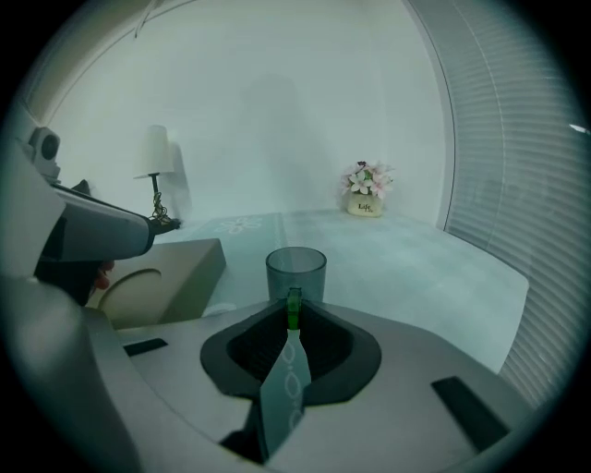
What's the length of the vector from the spot at pixel (421, 193) to the tray at (175, 263)? -> Roughly 66.3cm.
How much distance separates the camera from the tray at (175, 263)? -> Roughly 13.5cm.
Give me the range from the camera to the spot at pixel (189, 271). -> Roughly 12.2cm.
Would you say the spot at pixel (176, 294) or the spot at pixel (336, 121) is farther from the camera? -> The spot at pixel (336, 121).
